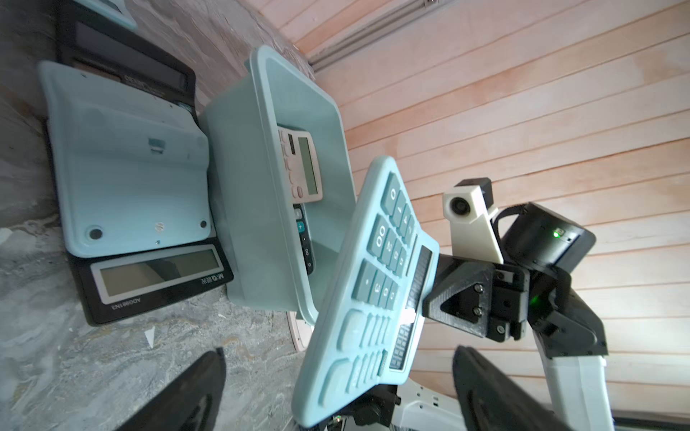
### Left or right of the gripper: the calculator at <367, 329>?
right

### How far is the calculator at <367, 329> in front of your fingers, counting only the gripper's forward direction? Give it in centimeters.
around 2.3 cm

